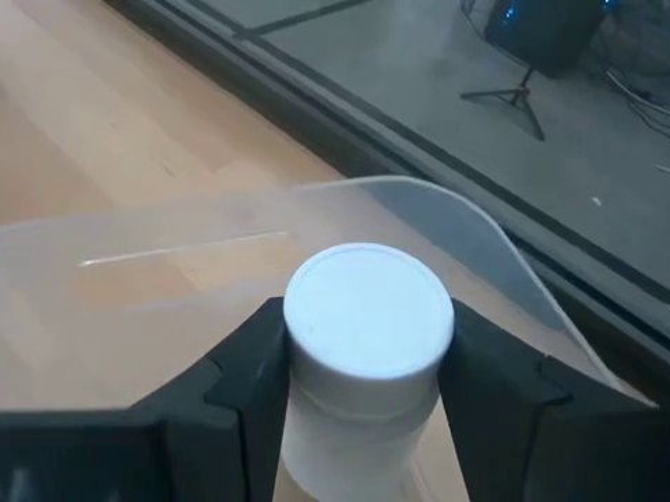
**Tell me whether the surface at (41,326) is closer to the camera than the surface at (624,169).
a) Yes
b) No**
a) Yes

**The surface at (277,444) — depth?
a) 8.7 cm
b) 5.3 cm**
a) 8.7 cm

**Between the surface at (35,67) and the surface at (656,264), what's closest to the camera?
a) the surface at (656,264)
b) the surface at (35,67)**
b) the surface at (35,67)

